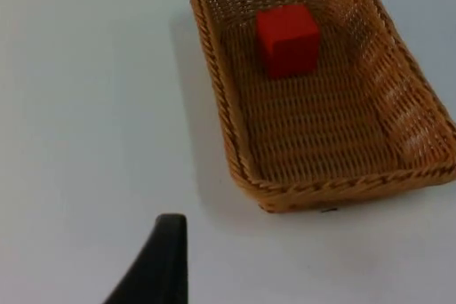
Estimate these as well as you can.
- gripper opening for the red cube at x=286, y=28: 5.8 centimetres.
- distance between the red cube at x=286, y=28 and the basket at x=354, y=131: 11.4 centimetres.
- sensor-to-red cube at x=286, y=28 distance: 51.8 centimetres.
